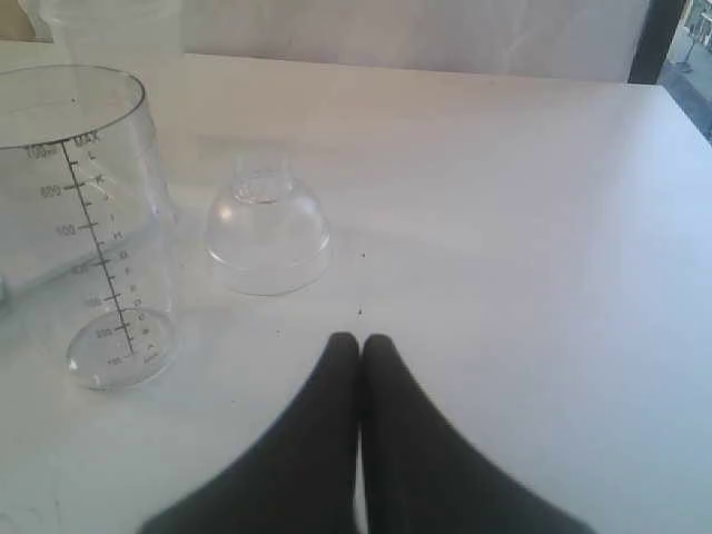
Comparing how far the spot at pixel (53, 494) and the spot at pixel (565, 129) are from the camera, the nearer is the spot at pixel (53, 494).
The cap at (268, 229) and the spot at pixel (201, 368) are 0.093 m apart.
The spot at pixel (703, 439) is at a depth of 0.281 m.
